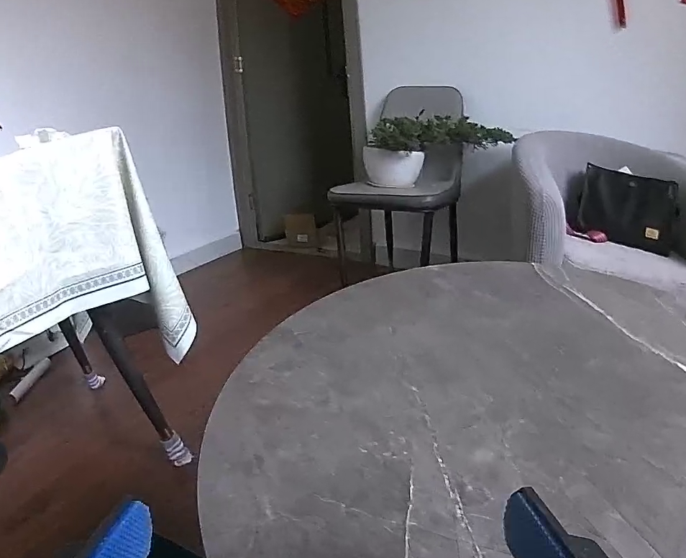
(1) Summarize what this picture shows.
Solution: A room with a dark reddish-brown floor holds a grey marbled table, a potted plant on a chair, a padded armchair with a black bag on it, and another table draped with a pale patterned cloth.
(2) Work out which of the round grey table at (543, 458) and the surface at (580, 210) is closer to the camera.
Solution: The round grey table at (543, 458)
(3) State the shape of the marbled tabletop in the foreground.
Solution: It has a rounded, curved edge, like a circle or an oval.
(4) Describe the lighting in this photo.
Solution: The light looks like soft daylight, brightest on the left side and dim around the doorway.
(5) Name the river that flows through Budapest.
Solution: The Danube flows through Budapest.
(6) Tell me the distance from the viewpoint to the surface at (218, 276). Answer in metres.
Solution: Around 2.14 meters
